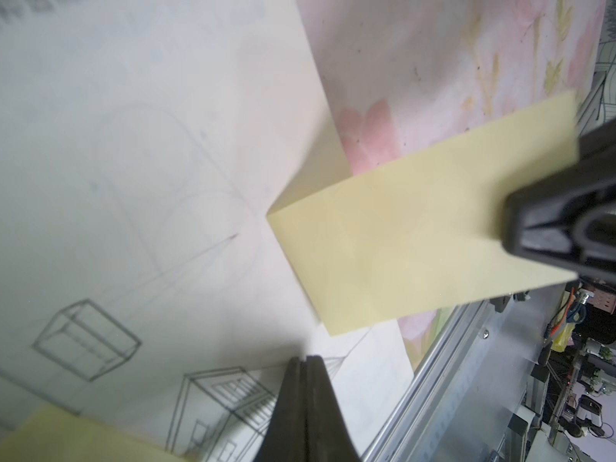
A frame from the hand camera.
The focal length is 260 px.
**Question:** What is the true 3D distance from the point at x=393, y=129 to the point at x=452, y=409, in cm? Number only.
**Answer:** 29.3

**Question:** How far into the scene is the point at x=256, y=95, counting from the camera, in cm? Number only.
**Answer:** 6.7

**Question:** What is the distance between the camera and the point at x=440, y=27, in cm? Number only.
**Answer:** 12.4

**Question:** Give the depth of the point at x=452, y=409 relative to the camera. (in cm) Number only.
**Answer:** 27.6

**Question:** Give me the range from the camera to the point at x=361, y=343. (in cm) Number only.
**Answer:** 12.4

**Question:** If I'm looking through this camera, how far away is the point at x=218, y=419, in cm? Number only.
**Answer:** 8.4

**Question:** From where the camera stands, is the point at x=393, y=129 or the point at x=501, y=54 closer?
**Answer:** point at x=393, y=129

